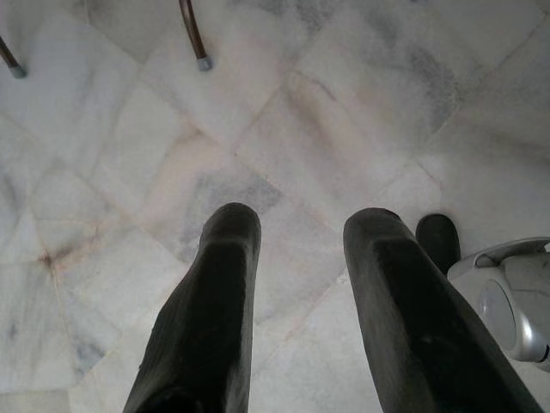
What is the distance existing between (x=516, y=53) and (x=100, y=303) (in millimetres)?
929

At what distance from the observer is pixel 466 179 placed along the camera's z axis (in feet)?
1.929

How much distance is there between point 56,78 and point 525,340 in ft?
3.089

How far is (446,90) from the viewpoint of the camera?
588 mm

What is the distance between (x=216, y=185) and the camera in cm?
68.7

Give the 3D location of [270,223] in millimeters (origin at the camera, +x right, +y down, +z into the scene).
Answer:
(-12, 31, 667)

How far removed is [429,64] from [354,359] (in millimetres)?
539

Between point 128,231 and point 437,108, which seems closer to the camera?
point 437,108

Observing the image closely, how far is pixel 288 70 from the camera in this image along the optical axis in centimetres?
64.3

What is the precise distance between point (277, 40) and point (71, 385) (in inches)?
34.35

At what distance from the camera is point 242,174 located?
2.209 ft

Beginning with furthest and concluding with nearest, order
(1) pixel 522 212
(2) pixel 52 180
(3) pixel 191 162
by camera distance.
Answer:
(2) pixel 52 180 → (3) pixel 191 162 → (1) pixel 522 212

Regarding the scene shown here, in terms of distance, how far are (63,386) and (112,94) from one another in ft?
2.206

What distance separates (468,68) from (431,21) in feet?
0.335

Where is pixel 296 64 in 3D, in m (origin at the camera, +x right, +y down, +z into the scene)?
(0.036, -0.260, 0.640)

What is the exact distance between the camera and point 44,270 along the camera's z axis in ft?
2.633

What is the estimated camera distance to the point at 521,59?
56.5cm

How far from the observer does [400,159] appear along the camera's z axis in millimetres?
608

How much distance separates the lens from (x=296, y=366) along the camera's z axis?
67.1 centimetres

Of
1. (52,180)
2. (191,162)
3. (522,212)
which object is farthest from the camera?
(52,180)

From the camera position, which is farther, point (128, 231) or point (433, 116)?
point (128, 231)

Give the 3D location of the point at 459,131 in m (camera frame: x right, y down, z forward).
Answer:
(0.309, -0.128, 0.587)

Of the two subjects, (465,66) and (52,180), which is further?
(52,180)
